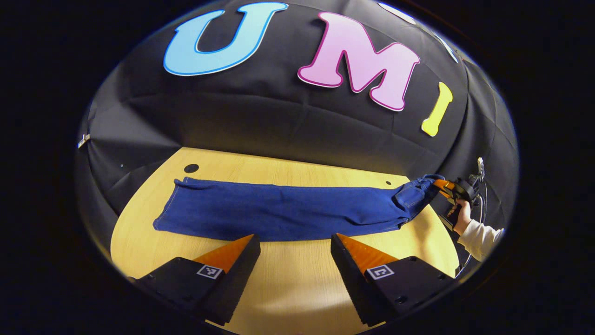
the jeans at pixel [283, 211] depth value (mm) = 356
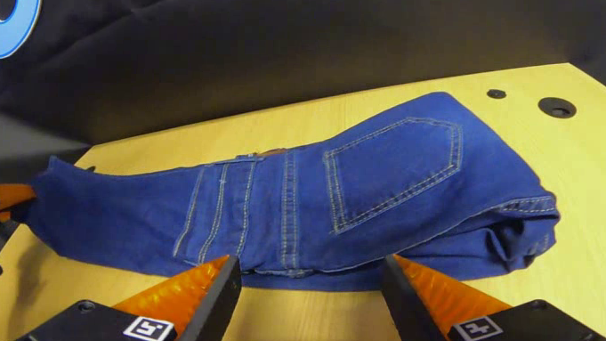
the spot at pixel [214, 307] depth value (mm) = 100
